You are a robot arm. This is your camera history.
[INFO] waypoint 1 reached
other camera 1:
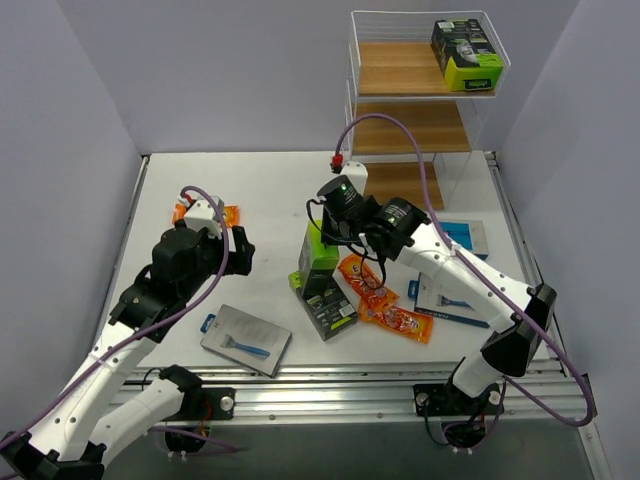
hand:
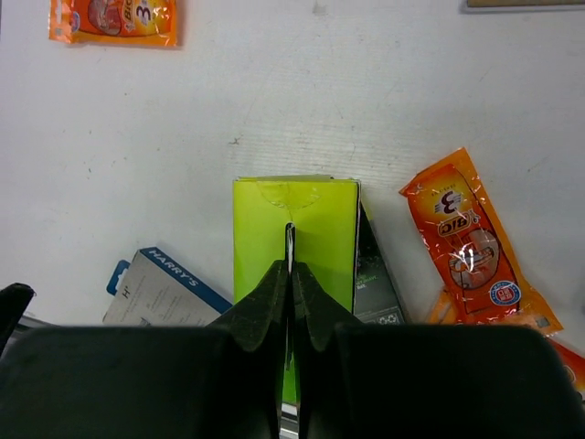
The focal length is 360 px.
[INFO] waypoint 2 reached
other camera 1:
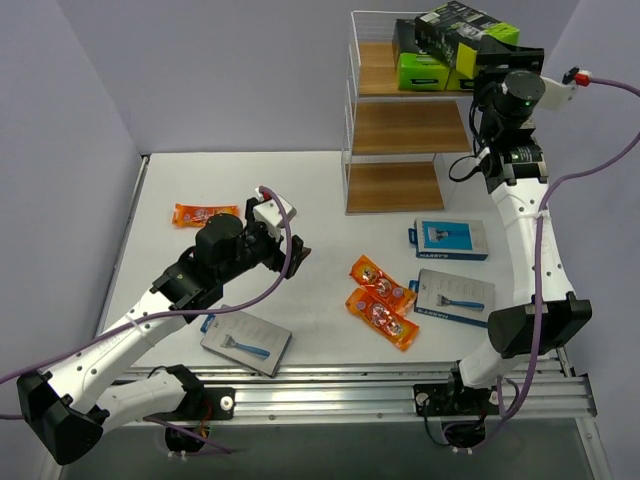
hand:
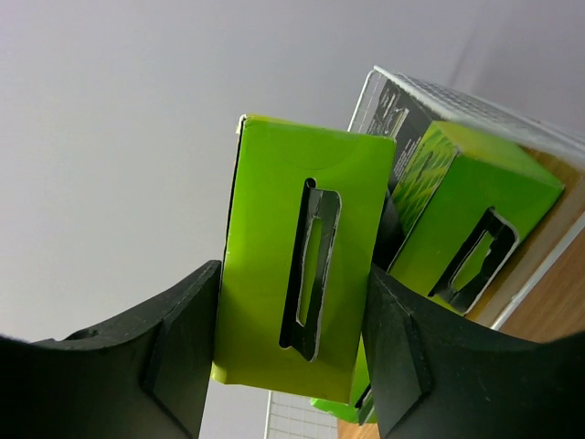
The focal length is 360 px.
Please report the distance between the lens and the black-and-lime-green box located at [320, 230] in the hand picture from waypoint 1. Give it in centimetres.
14.7 cm.
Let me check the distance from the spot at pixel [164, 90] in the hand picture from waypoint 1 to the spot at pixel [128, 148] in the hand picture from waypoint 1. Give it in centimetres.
9.0 cm.
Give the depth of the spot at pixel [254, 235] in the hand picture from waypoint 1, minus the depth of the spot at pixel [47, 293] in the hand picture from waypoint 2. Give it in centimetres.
-35.6 cm.
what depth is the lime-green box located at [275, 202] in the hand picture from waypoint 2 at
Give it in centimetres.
11.9 cm.
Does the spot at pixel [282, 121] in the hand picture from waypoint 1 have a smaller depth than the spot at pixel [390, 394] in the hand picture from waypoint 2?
No.
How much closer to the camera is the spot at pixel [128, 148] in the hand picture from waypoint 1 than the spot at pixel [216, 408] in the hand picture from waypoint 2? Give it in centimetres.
19.0 cm.
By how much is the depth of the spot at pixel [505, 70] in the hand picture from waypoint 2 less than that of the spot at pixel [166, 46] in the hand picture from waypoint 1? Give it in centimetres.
7.0 cm.
